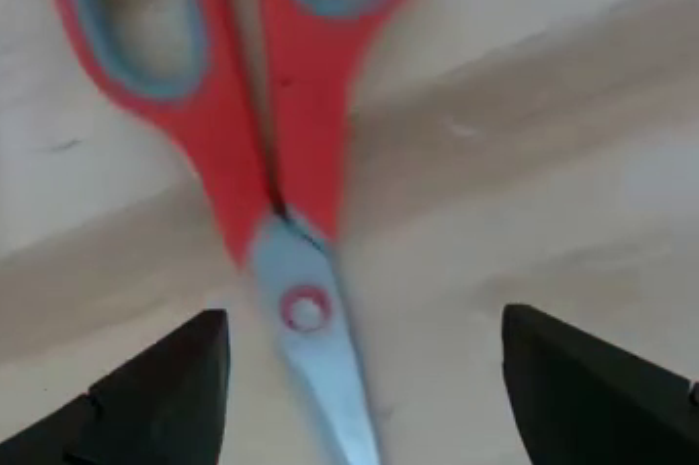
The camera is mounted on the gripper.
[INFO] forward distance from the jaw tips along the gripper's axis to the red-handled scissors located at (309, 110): 2.1 centimeters
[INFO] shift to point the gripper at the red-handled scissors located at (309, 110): Left: 0.9 centimeters / up: 3.4 centimeters
